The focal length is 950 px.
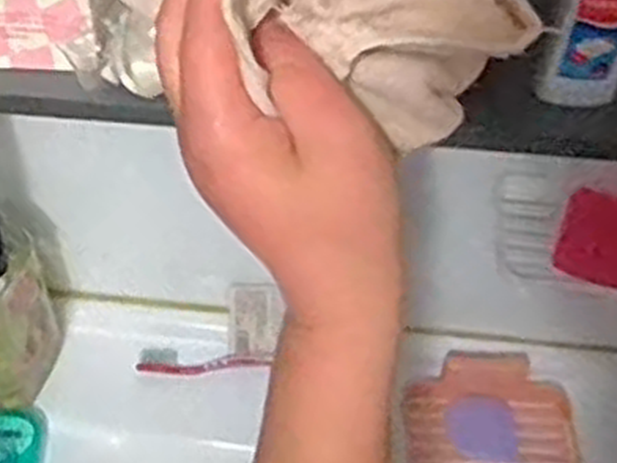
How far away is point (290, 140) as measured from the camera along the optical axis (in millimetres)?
330

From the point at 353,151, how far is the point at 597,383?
51.5 centimetres

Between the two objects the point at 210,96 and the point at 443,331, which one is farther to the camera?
the point at 443,331

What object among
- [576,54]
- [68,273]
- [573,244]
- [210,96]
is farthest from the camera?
[68,273]

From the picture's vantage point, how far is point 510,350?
787mm

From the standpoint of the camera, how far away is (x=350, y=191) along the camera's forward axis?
32.7 cm

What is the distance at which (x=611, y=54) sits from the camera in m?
0.491

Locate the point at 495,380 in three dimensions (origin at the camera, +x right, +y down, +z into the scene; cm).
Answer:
(14.3, 11.5, 78.3)

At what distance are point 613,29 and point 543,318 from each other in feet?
1.157

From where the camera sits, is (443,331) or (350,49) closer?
(350,49)

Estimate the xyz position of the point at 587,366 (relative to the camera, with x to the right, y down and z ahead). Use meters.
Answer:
(0.212, 0.102, 0.782)

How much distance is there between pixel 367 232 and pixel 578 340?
19.54 inches

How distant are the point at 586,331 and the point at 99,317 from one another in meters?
0.395

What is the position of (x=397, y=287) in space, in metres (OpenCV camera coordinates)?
(0.030, 0.019, 0.343)

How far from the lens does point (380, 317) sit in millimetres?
343

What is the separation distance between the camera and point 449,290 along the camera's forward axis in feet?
2.592

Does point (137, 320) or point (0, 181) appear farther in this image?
point (137, 320)

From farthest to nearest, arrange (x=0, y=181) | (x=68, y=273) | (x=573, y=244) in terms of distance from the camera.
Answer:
(x=68, y=273)
(x=0, y=181)
(x=573, y=244)

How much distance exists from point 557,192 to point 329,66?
337mm

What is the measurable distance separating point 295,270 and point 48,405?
1.622 feet

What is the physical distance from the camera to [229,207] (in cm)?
33.6

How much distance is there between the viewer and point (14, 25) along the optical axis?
0.499m

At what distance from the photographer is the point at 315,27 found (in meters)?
0.343
